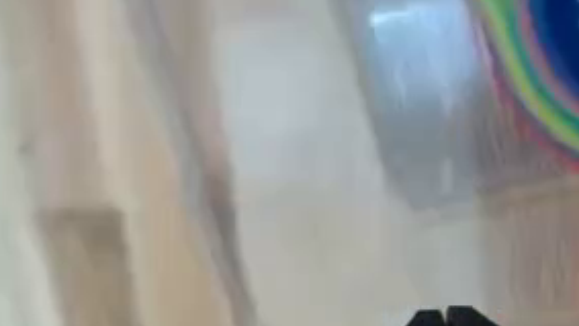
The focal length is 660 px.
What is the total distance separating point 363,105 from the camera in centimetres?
22.0

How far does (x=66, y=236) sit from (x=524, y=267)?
169 mm

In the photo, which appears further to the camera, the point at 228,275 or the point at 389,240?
the point at 228,275

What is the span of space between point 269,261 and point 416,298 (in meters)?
0.054

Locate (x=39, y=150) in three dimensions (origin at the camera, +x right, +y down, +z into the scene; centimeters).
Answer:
(-9.1, -0.4, 26.0)

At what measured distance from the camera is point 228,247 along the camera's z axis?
0.242 metres

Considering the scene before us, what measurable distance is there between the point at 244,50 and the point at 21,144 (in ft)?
0.312

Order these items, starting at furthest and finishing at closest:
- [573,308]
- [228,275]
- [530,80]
[228,275]
[573,308]
[530,80]

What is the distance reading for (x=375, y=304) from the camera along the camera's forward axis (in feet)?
0.747

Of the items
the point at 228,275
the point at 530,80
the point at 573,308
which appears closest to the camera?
the point at 530,80

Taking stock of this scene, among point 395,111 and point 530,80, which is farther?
point 395,111

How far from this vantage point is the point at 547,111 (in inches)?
5.40

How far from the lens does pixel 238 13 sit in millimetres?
229

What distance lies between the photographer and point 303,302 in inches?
9.29

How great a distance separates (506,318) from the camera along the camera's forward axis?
214mm

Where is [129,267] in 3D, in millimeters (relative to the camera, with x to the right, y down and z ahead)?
(-59, 40, 256)

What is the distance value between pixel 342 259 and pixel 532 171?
0.233 ft

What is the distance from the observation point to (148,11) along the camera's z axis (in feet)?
0.782

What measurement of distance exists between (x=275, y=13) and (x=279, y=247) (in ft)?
0.260

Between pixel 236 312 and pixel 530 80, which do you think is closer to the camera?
pixel 530 80

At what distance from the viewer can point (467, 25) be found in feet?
0.675

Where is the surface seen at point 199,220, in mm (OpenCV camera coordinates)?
(-31, 21, 244)

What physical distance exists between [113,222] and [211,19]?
8.3cm
